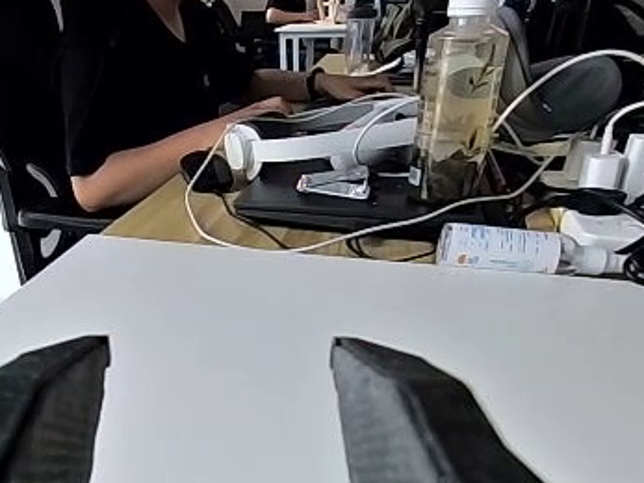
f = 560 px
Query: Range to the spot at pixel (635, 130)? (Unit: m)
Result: around 0.628 m
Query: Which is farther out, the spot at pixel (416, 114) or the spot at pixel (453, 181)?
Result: the spot at pixel (416, 114)
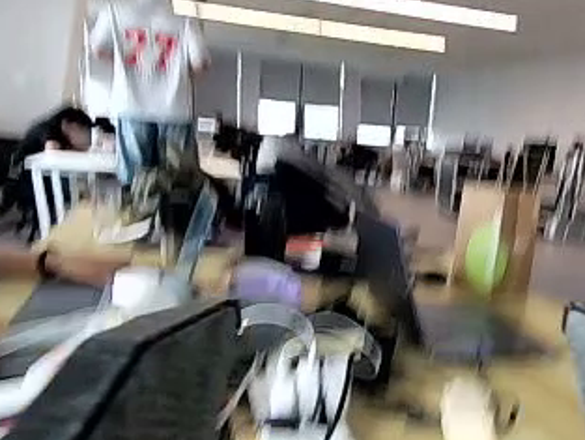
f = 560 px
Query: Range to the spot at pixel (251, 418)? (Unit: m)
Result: around 0.670 m
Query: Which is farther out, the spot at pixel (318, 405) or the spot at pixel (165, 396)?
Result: the spot at pixel (318, 405)
